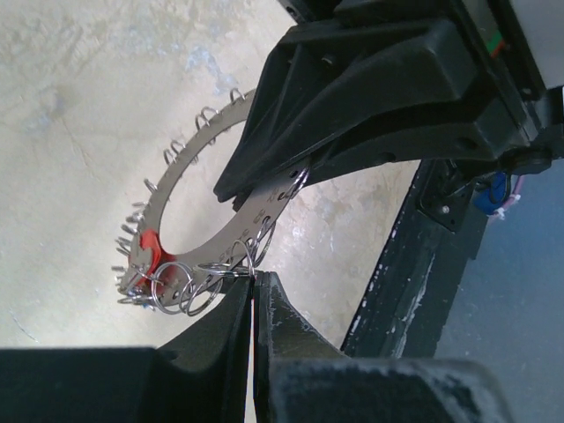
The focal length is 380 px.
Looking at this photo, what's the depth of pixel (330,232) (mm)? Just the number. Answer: 415
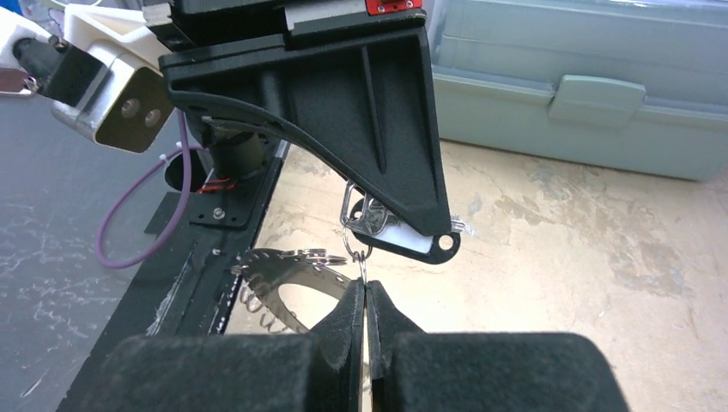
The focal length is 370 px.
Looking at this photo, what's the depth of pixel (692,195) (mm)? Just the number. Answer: 487
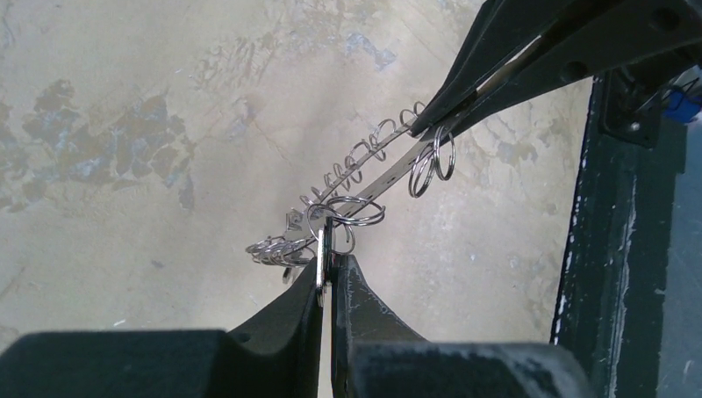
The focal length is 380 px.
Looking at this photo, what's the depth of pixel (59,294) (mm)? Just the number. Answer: 307
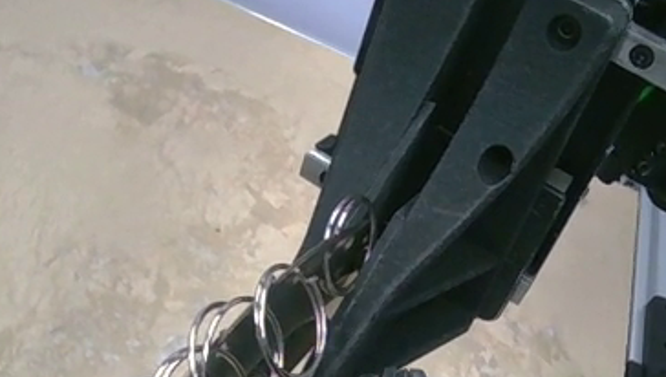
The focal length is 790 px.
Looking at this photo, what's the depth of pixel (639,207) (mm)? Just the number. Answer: 682
